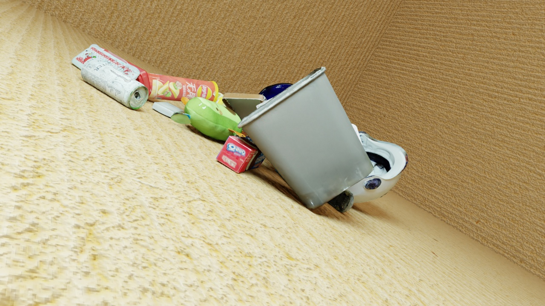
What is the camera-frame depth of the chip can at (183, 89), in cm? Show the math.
Edges: (150, 85), (219, 93)
Physical size across the line of sight ≈ 19.6 cm
Size in the image = √((219 - 150)² + (93 - 85)²) = 69 px
Focal length ≈ 390 px
Distance = focal length × physical size / size in the image = 390 × 19.6 / 69 = 110.8 cm
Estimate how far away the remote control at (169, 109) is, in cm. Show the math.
Edges: (152, 106), (183, 110)
Physical size across the line of sight ≈ 8.2 cm
Size in the image = √((183 - 152)² + (110 - 106)²) = 31 px
Distance = focal length × physical size / size in the image = 390 × 8.2 / 31 = 103.2 cm
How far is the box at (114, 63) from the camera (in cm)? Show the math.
Edges: (72, 59), (150, 86)
Physical size across the line of sight ≈ 21.0 cm
Size in the image = √((150 - 72)² + (86 - 59)²) = 83 px
Distance = focal length × physical size / size in the image = 390 × 21.0 / 83 = 98.7 cm
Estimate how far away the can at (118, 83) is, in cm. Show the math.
Edges: (83, 65), (145, 102)
Physical size across the line of sight ≈ 15.6 cm
Size in the image = √((145 - 83)² + (102 - 65)²) = 72 px
Distance = focal length × physical size / size in the image = 390 × 15.6 / 72 = 84.5 cm
